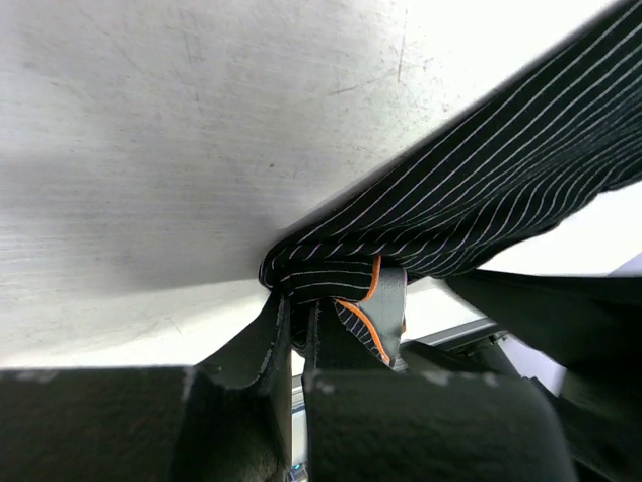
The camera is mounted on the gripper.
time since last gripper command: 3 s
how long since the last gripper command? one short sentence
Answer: It's been 3 s since the last gripper command.
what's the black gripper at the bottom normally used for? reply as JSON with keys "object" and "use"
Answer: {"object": "gripper", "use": "grasping and holding objects"}
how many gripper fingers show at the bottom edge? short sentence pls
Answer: Two gripper fingers show at the bottom edge.
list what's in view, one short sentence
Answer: A black pinstriped cloth item with grey and orange parts, a scuffed white surface, and a black gripper.
In this photo, does the point located at x=485, y=180 lie less than 4 inches from the point the shot was taken from?
Answer: Nope
